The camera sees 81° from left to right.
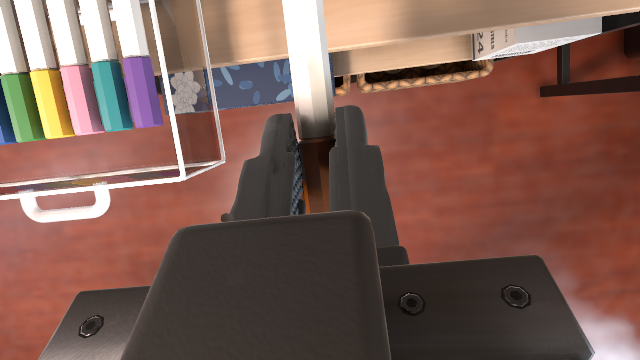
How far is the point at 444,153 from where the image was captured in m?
1.117

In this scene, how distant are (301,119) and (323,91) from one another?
0.014m

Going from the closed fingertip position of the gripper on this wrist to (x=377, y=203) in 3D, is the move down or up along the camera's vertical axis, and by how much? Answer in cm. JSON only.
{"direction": "down", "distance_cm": 2.3}

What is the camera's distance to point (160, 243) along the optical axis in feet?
4.082

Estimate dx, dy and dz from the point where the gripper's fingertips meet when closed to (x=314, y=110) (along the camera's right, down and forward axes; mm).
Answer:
(-1, -10, -9)

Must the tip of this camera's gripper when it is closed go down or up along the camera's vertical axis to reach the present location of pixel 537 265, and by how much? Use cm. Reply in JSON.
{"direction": "down", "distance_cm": 3.3}

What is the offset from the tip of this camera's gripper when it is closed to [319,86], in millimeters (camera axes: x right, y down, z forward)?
(1, -19, -9)

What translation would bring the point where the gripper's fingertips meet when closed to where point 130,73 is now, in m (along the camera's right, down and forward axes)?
(-0.117, -0.049, 0.077)

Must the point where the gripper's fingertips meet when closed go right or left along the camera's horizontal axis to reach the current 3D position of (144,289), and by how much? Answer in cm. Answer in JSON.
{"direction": "left", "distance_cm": 3.5}

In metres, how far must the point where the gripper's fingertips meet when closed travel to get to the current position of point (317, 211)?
0.030

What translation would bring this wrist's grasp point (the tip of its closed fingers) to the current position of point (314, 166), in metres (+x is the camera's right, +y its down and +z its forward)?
(-0.001, 0.012, -0.006)

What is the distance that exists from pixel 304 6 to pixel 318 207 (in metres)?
0.078

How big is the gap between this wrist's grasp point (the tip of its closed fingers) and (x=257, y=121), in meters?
1.017

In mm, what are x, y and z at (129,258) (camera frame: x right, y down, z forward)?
(-637, 263, 1263)

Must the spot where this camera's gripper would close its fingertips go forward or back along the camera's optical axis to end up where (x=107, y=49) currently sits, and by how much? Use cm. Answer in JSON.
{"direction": "forward", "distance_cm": 7.8}

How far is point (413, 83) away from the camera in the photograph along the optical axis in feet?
2.628

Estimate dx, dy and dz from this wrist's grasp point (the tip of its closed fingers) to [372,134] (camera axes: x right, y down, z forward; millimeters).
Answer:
(157, -118, 966)

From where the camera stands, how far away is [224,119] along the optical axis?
115.0cm

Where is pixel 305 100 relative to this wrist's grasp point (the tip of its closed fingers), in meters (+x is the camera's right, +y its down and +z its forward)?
(-0.005, -0.014, -0.009)

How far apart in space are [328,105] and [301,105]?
1.1 centimetres
